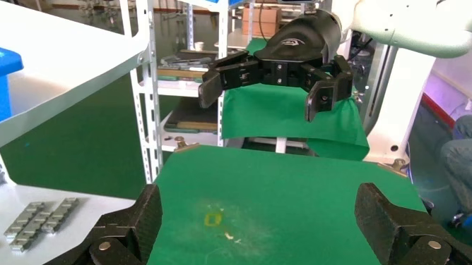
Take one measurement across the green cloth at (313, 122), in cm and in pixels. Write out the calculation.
Actual size ≈ 75.6 cm
Endpoints: (224, 105), (365, 133)
Apparent size = √((365 - 224)² + (133 - 105)²) = 144 px
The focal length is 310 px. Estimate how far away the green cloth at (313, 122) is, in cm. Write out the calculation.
Distance = focal length × actual size / apparent size = 310 × 75.6 / 144 = 162.8 cm
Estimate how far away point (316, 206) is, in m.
0.71
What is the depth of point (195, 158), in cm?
86.4
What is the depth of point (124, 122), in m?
3.22
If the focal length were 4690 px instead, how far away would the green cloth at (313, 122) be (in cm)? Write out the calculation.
Distance = focal length × actual size / apparent size = 4690 × 75.6 / 144 = 2462.2 cm
